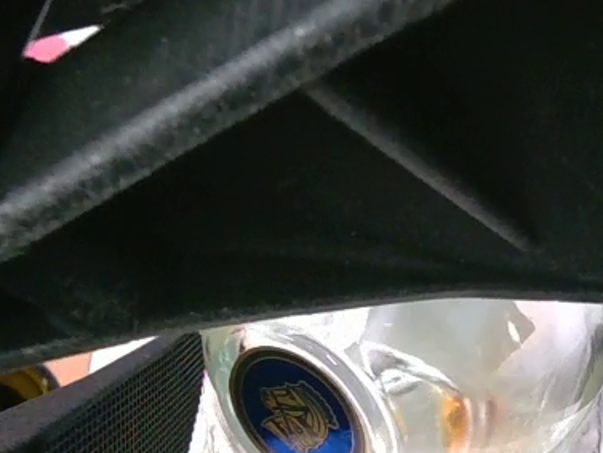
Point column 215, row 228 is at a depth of 8.2 cm.
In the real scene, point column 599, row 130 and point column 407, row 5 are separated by 3.6 cm, point to point.
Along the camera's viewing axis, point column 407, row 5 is 4.0 cm out.
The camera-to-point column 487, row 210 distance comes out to 7.5 cm.
